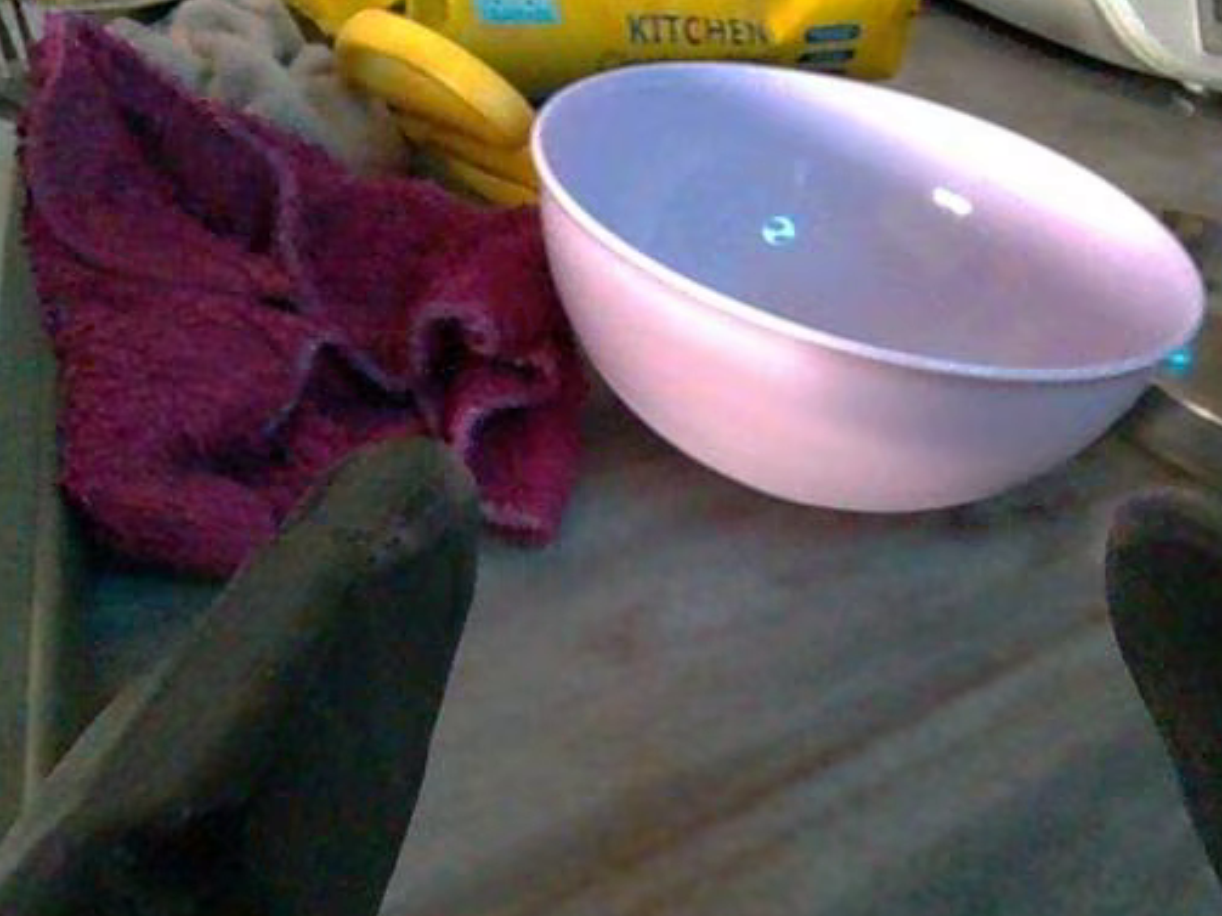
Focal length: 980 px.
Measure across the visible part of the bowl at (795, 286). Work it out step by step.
Actual size: about 11.4 cm
Opposite edges: (544, 238), (1167, 358)
Apparent size = sqrt((1167 - 544)^2 + (358 - 238)^2) = 634 px
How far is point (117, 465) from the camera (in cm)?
15.2
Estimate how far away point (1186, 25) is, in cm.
54.2
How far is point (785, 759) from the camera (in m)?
0.163
